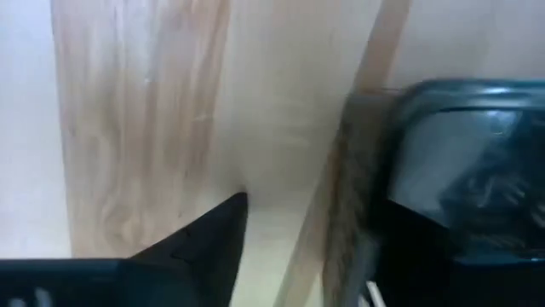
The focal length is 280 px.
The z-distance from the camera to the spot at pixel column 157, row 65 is 3.2 inches.
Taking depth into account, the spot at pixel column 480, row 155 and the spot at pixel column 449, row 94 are 1.0 inches apart.
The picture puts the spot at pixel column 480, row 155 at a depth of 3.8 inches.
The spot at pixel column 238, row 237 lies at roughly 3.7 inches from the camera.
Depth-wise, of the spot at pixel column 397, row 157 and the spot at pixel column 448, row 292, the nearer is the spot at pixel column 448, row 292.
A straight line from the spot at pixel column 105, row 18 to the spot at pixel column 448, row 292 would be 4.2 inches long.
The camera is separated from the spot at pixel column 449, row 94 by 3.6 inches.
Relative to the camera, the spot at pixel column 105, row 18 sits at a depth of 2.9 inches.
